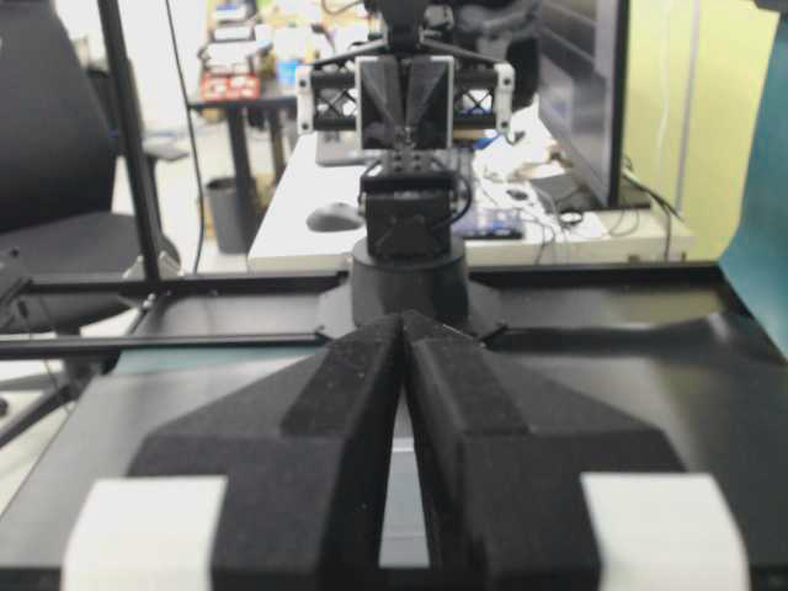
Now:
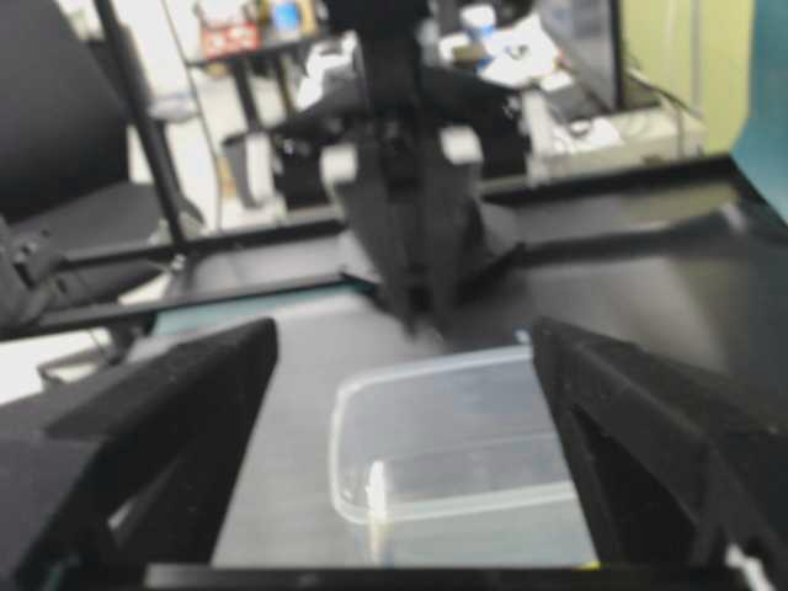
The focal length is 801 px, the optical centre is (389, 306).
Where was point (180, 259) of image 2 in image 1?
[151, 297]
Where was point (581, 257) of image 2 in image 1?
[563, 349]
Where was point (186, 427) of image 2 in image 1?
on the gripper
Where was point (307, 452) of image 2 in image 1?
hidden
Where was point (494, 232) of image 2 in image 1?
[477, 311]
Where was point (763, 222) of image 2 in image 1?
[748, 336]
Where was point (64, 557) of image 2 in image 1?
on the gripper
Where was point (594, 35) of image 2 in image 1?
[593, 131]
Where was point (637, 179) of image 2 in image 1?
[624, 276]
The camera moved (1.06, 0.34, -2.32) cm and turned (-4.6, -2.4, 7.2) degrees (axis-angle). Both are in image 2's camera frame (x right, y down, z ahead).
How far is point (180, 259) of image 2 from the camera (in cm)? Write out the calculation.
Same point in image 1: (151, 297)
Lens distortion: small
Without the rotation = (151, 297) rotated by (4.6, 2.4, -7.2) degrees = (183, 261)
Shift in x = 183 - 180 = 3 px, too small to triangulate
Depth ≈ 94.0 cm
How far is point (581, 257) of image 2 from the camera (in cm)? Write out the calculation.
Same point in image 1: (563, 349)
Lens distortion: small
Without the rotation = (563, 349) rotated by (4.6, 2.4, -7.2) degrees = (598, 260)
Shift in x = 598 - 581 = 17 px
Pixels from centre = 598 - 389 = 209 px
Depth = (focal length × move right - pixels from centre × move ahead) / shift = (801 × 1.06 - 209 × (-2.32)) / 17 = (849.06 - (-484.88)) / 17 = 1333.94 / 17 = 78.5 cm
